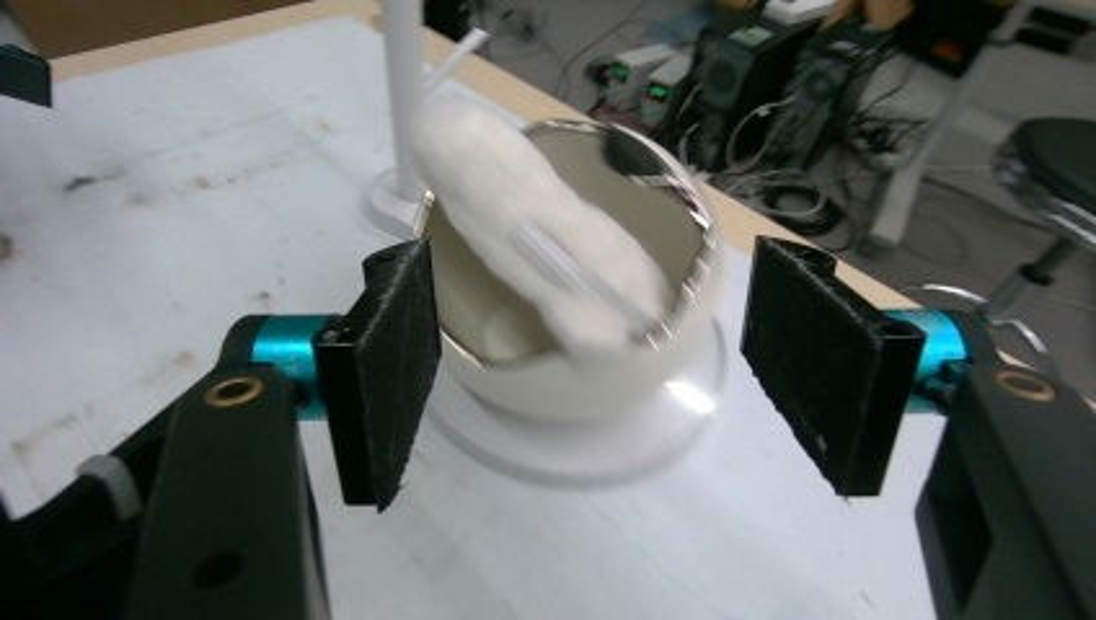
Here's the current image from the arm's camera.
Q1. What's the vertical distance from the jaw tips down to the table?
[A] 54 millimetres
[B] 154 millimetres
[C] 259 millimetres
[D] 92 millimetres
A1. [B]

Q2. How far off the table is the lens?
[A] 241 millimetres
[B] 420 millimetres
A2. [A]

